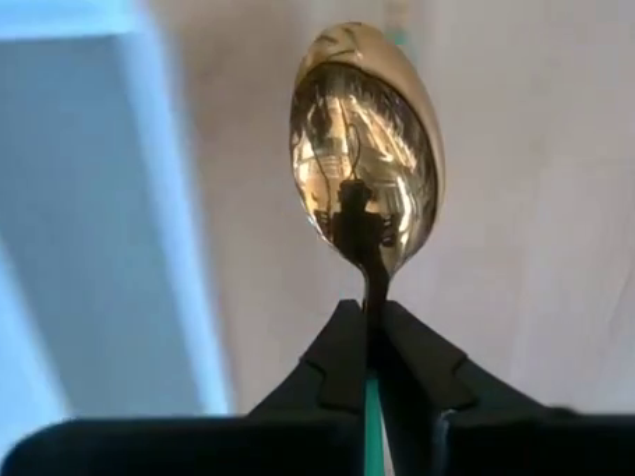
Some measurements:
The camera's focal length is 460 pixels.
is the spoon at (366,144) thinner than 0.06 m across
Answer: yes
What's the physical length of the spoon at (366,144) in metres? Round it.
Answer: 0.05 m
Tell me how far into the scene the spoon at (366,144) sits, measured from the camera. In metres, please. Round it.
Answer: 0.09 m
